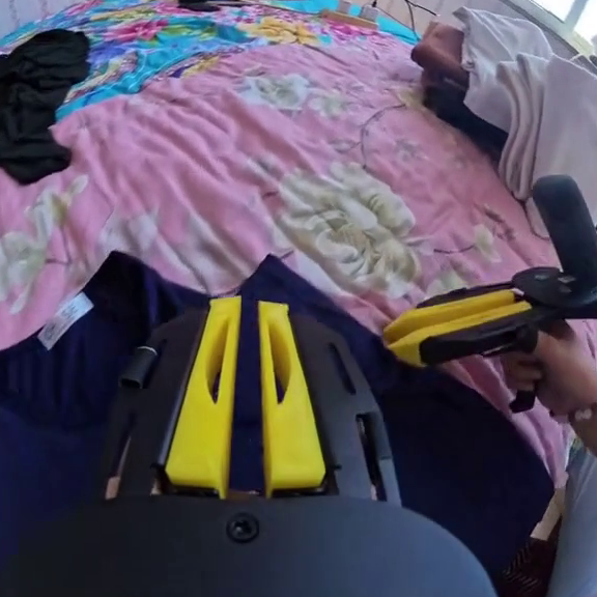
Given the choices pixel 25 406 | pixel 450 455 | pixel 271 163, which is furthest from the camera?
pixel 271 163

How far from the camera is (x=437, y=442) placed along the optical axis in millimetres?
259

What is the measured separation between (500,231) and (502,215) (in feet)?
0.15

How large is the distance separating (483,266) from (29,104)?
818mm

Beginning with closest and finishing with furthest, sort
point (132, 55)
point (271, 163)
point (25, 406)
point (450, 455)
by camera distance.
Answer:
point (25, 406) < point (450, 455) < point (271, 163) < point (132, 55)

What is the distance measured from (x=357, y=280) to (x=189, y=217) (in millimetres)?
201

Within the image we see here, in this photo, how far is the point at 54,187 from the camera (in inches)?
10.87

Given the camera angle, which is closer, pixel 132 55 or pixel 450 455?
pixel 450 455

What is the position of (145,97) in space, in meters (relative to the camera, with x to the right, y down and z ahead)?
(-0.250, -0.348, 0.384)

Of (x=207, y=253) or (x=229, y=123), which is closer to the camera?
(x=207, y=253)

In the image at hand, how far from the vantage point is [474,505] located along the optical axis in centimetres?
23.8

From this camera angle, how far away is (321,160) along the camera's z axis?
0.38m

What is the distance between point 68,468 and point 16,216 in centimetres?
31.7

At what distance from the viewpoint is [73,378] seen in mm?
205

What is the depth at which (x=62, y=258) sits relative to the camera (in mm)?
249

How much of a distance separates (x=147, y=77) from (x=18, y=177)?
1.081ft

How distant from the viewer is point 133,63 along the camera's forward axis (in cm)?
44.5

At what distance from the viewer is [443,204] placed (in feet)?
1.30

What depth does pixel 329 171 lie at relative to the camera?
1.225 ft

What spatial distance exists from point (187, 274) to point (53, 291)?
0.15 m

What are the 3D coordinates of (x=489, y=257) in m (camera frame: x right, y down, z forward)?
(0.274, -0.057, 0.370)

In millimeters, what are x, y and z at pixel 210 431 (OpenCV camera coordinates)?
(-21, 34, 67)

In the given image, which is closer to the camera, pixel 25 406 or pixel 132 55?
pixel 25 406
